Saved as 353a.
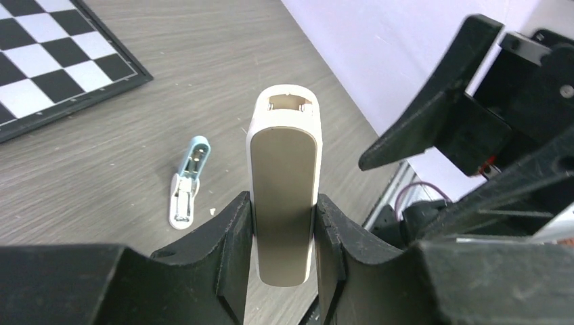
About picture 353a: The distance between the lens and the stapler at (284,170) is 11.3 cm.
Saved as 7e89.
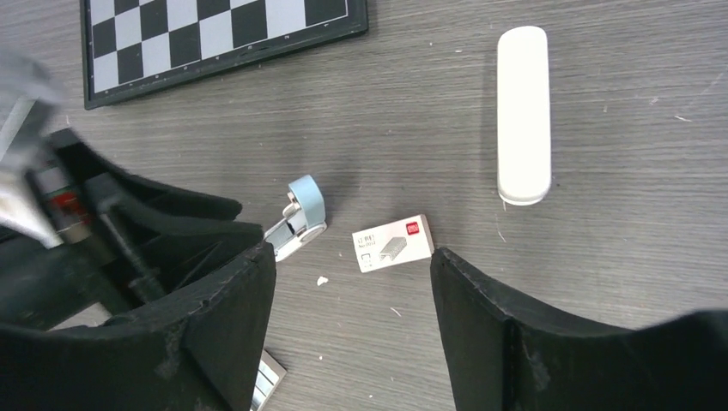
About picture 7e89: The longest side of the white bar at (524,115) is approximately 10.5 cm.
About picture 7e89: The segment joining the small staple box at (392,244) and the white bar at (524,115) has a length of 11.8 cm.
